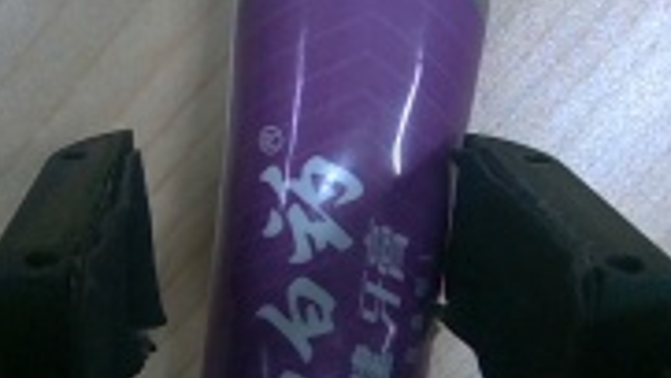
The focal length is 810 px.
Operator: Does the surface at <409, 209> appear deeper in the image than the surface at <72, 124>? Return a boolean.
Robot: false
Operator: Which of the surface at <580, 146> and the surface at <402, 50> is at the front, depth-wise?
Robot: Between the surface at <580, 146> and the surface at <402, 50>, the one more in the foreground is the surface at <402, 50>.
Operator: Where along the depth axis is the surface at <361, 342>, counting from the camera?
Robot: In this image, the depth of the surface at <361, 342> is roughly 10 cm.
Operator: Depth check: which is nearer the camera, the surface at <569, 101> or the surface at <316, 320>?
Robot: Comparing how far the surface at <569, 101> and the surface at <316, 320> are from the camera, the nearer is the surface at <316, 320>.
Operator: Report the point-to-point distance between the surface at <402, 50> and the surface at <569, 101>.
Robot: The distance of the surface at <402, 50> from the surface at <569, 101> is about 4 cm.
